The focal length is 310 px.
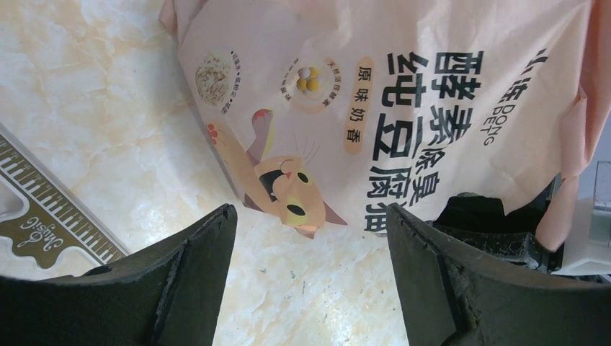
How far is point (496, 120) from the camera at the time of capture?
0.569 feet

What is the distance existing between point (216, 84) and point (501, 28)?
0.169 meters

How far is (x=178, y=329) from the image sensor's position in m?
0.086

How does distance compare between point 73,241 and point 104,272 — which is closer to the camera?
point 104,272

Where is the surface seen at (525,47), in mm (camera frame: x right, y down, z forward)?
(105, -61, 151)

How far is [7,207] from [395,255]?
0.808 feet

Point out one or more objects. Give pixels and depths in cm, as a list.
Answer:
- ruler [43, 217]: 21.0 cm
- pink printed bag [359, 94]: 16.5 cm

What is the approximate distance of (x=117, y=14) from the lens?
0.230 meters

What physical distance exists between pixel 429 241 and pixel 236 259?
243mm

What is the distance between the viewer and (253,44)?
0.205 metres

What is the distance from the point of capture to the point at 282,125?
0.196 meters

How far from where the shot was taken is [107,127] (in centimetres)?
23.5

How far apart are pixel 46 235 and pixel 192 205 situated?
10.1 centimetres

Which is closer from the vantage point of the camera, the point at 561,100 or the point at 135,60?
the point at 561,100

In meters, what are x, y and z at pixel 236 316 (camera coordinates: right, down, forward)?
(-0.075, 0.144, 0.313)

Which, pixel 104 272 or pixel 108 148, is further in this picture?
pixel 108 148

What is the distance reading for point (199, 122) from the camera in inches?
10.70

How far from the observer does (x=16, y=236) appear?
19.9 centimetres
